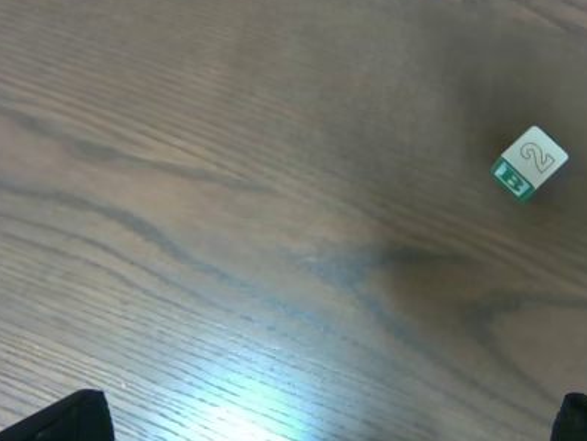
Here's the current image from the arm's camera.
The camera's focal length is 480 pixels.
<question>Is the green-marked cube seen at (x=529, y=164) positioned less than 10cm from the arm's fingertips? (Y/N)</question>
<answer>N</answer>
